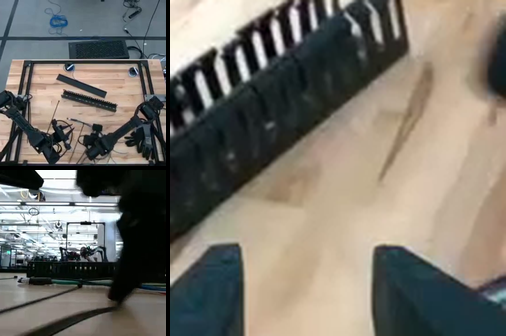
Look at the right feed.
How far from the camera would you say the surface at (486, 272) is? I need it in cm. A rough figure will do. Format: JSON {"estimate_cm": 30}
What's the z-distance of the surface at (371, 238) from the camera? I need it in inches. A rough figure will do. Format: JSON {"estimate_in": 13}
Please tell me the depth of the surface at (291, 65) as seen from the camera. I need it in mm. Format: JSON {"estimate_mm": 370}
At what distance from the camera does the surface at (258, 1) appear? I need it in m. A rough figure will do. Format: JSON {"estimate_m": 0.53}
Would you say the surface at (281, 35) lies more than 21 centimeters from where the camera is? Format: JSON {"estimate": true}
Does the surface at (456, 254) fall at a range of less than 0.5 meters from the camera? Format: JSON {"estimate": true}
